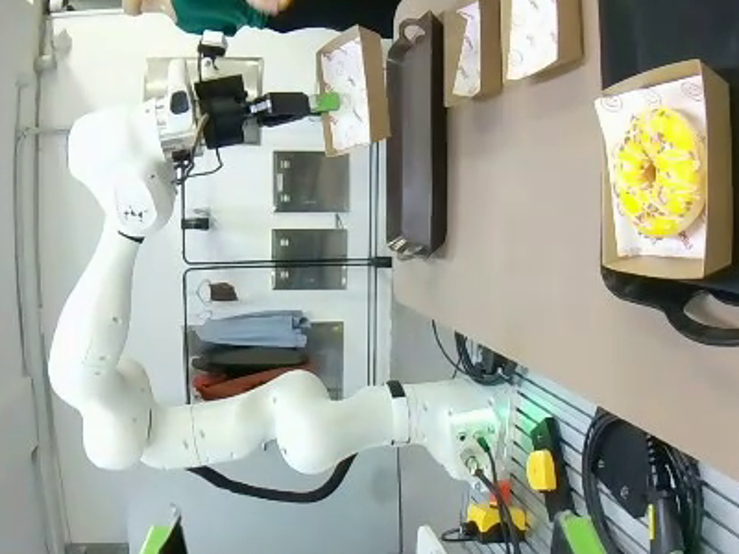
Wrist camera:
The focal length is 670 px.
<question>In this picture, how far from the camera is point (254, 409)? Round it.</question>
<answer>Around 1.04 m.</answer>
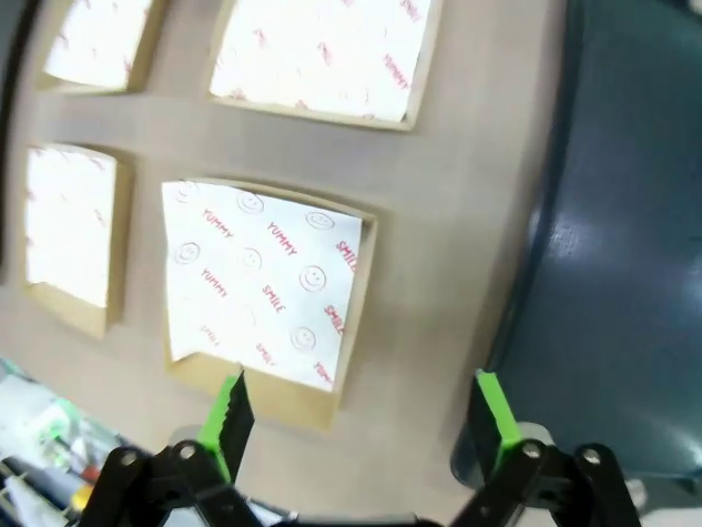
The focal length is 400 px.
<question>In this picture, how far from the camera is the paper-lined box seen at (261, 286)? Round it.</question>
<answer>Around 0.26 m.</answer>
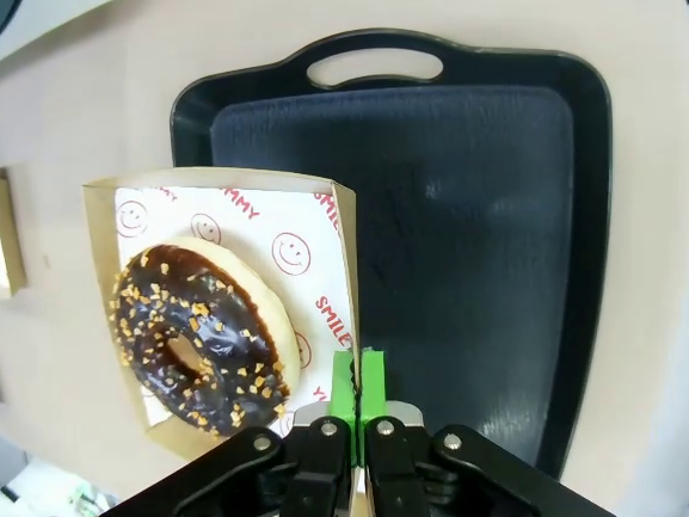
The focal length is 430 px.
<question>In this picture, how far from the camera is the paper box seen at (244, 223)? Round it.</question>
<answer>Around 0.16 m.</answer>
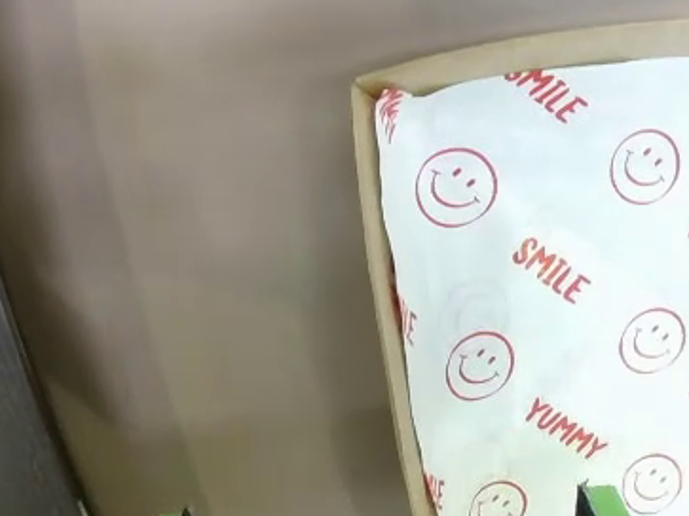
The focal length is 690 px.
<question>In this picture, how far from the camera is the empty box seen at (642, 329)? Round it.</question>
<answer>Around 0.16 m.</answer>
